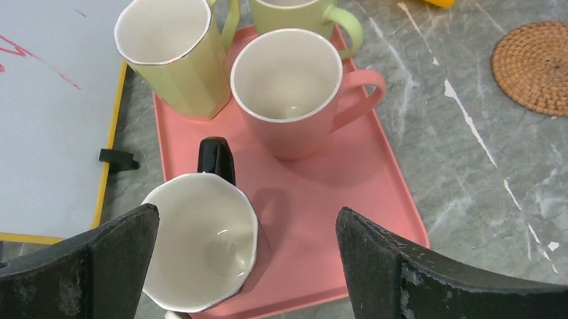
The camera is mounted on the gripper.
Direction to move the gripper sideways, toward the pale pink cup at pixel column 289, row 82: right.
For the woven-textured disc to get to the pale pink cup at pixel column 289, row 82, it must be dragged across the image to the left.
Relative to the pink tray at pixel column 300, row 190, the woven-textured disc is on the right in the image.
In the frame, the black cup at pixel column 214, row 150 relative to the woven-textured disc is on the left.
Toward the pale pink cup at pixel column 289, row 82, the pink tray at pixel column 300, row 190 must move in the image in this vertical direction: up.
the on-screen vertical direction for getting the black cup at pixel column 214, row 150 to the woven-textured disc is up
